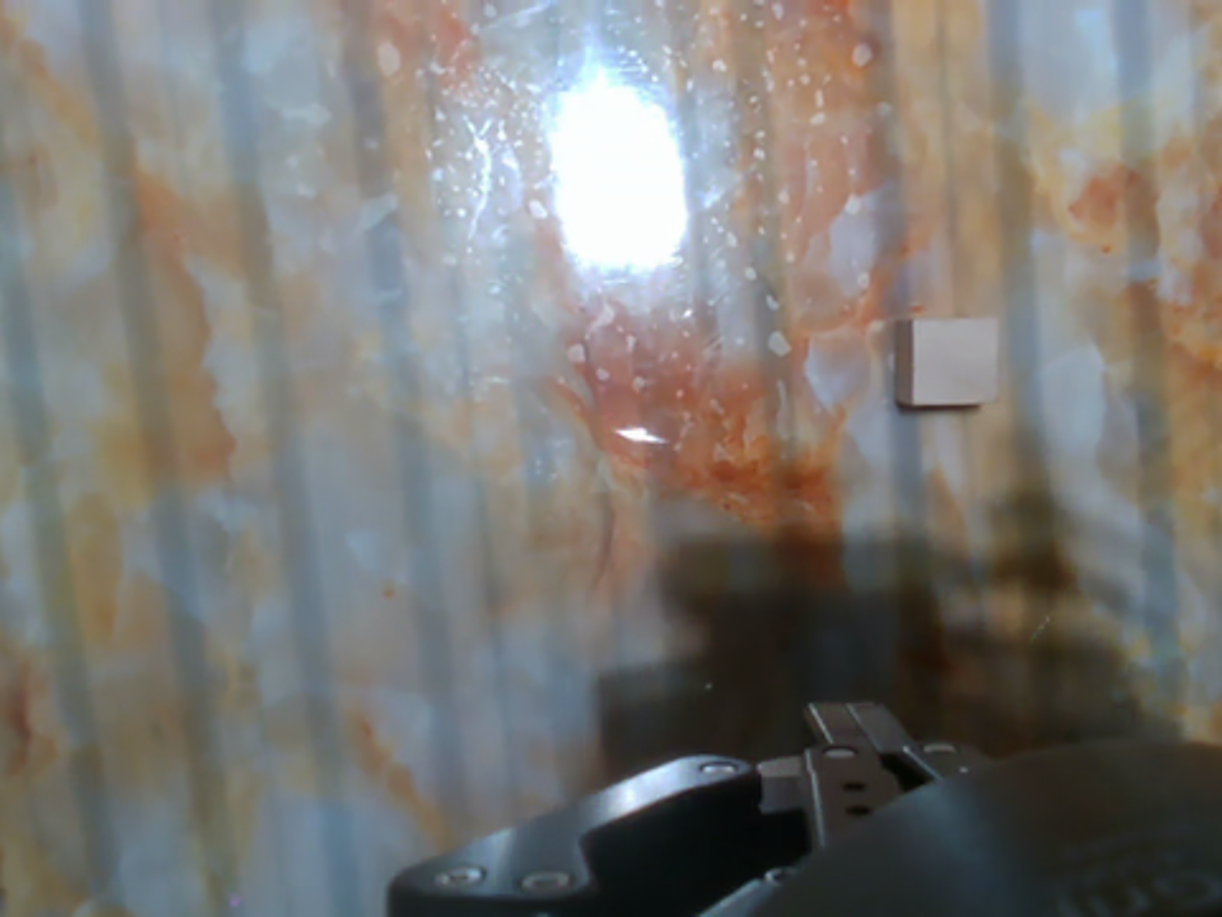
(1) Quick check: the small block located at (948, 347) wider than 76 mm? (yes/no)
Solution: No
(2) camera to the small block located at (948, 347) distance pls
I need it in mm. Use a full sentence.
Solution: From the look of it, the small block located at (948, 347) is 394 mm from the camera.
